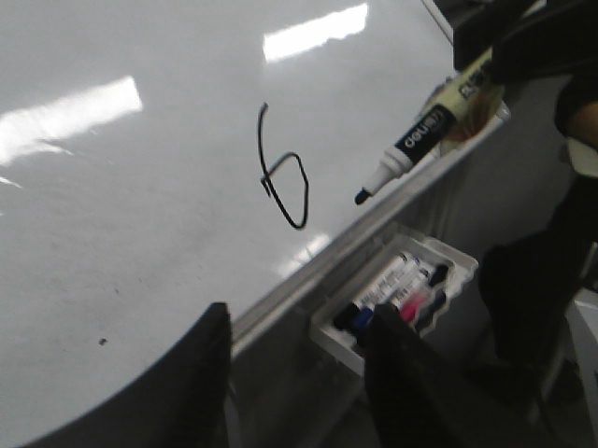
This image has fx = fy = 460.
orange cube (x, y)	Can't see any orange cube.
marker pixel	(416, 140)
